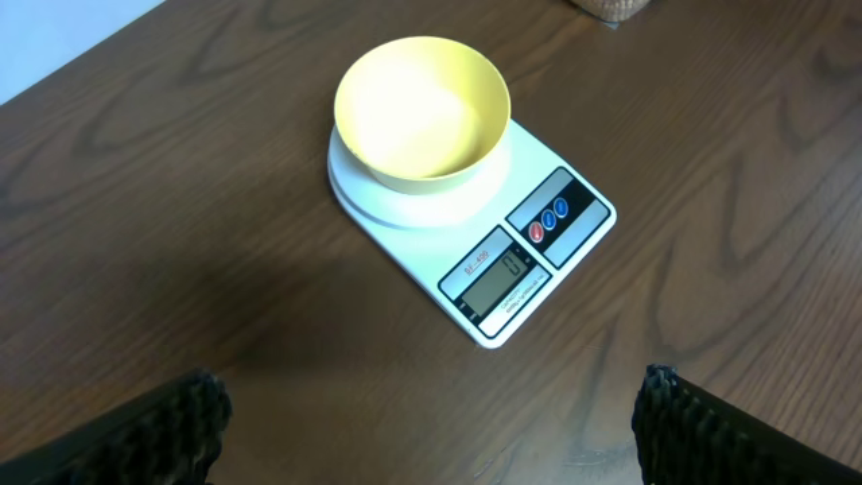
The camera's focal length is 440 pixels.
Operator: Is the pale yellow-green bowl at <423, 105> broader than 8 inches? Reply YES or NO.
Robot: NO.
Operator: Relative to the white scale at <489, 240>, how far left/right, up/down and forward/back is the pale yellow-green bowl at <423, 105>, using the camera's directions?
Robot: Left: 1.9 inches, then up: 4.0 inches, then forward: 0.4 inches.
